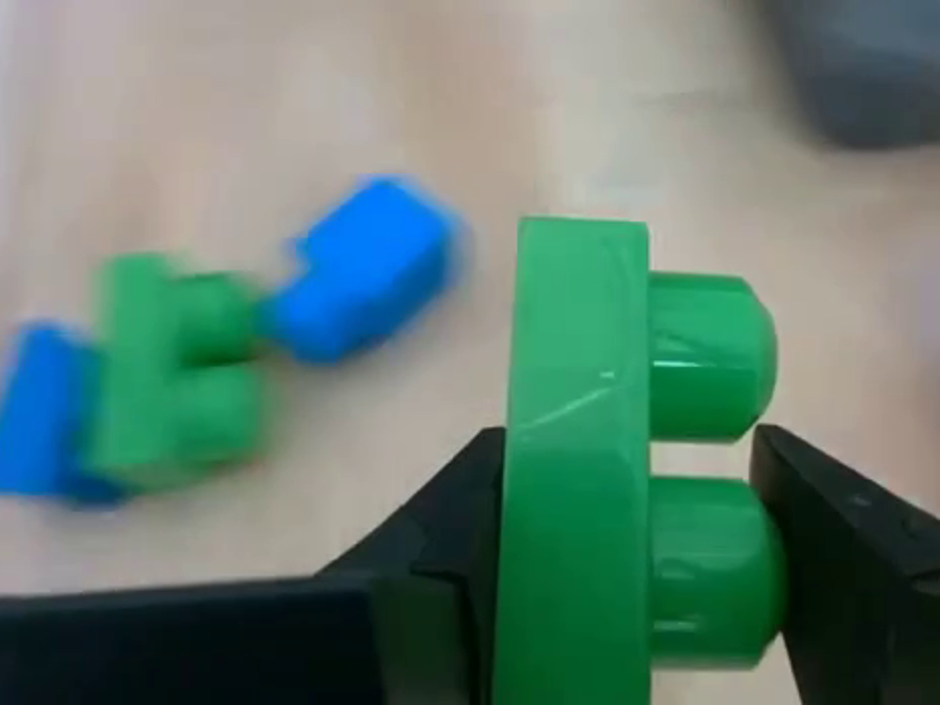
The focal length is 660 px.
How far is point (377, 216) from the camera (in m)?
0.179
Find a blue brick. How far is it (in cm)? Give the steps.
Position in the image: (375, 250)
Edges: (279, 342), (439, 207)
Size in the image = sqrt((439 - 279)^2 + (342 - 207)^2) = 209 px
True size ≈ 5.5 cm
Distance = focal length * true size / size in the image = 660 * 5.5 / 209 = 17.4 cm
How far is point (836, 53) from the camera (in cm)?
24.0
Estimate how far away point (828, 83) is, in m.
0.241
